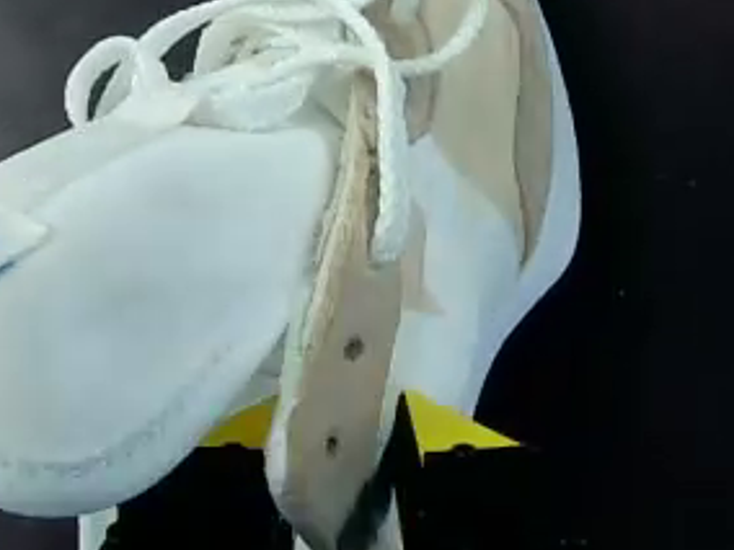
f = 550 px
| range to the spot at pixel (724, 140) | 14.7 cm |
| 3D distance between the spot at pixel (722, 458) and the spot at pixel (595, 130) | 11.8 cm |
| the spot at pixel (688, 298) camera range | 15.1 cm |
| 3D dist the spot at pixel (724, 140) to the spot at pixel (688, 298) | 5.3 cm |
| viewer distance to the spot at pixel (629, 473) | 15.5 cm |
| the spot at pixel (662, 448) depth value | 15.2 cm |
